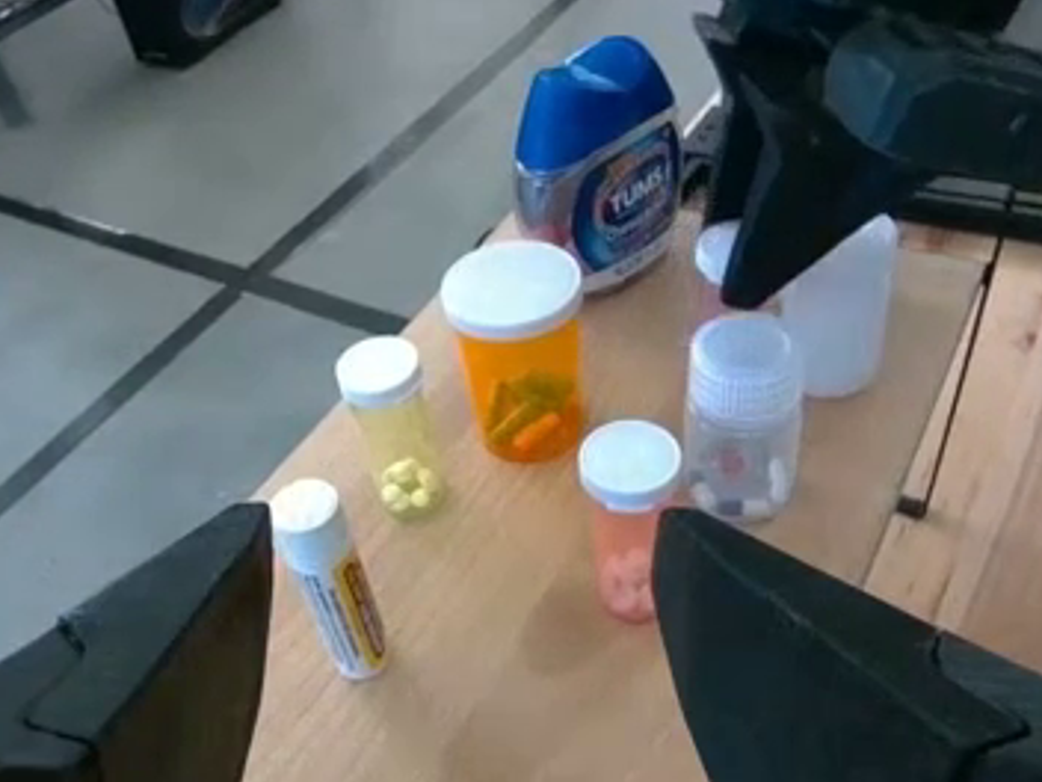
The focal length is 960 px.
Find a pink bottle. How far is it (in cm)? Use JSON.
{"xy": [629, 454], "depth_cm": 25.5}
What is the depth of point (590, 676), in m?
0.28
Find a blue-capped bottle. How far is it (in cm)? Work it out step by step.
Location: (596, 155)
Opposite edges: (597, 42), (597, 291)
Apparent span = 291 − 42 = 249 px
True span ≈ 9.5 cm
Distance from the camera = focal length × true span / apparent span = 960 × 9.5 / 249 = 36.6 cm
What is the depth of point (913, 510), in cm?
46.4
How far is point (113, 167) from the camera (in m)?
2.78
